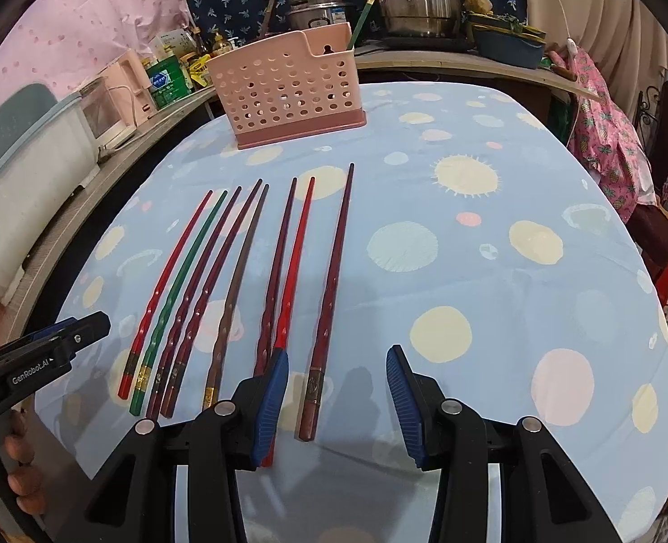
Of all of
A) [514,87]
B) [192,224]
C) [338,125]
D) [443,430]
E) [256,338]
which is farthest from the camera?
[514,87]

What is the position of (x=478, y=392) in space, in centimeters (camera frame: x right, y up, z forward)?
(7.5, -6.2, 12.1)

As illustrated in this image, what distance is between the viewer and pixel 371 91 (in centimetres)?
43.9

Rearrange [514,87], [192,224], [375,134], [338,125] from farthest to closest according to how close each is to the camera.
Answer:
1. [514,87]
2. [338,125]
3. [375,134]
4. [192,224]

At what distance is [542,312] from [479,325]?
0.046m

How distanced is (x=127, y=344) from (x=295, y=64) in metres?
0.346

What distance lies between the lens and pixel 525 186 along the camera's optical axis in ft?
0.677

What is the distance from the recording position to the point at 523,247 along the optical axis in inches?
6.62

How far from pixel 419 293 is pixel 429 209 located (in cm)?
7.9

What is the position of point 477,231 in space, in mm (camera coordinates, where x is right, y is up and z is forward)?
(106, 30, 185)

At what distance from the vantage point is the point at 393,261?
0.605 feet

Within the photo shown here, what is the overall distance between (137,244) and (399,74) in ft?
2.234

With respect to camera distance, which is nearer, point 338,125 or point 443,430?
point 443,430

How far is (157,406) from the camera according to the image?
148 millimetres

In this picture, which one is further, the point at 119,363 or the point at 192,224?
the point at 192,224

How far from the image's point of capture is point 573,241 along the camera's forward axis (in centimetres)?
16.0

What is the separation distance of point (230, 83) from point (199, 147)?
0.594 ft

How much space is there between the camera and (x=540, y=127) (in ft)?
0.926

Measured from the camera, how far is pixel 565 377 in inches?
4.28

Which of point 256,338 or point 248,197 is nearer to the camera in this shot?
point 256,338

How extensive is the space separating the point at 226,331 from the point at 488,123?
385 millimetres

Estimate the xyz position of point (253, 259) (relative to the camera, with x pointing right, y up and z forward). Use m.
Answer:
(-0.063, 0.010, 0.213)

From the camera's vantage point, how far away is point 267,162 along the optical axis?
0.311 metres
